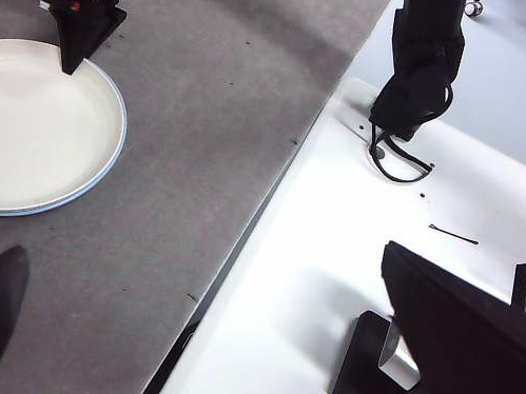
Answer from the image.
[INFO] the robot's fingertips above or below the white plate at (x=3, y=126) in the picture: below
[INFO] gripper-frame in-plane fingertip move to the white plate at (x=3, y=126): left: 20.7 cm, down: 8.5 cm
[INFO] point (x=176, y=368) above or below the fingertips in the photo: below
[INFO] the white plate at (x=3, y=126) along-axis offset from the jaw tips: 35.5 cm
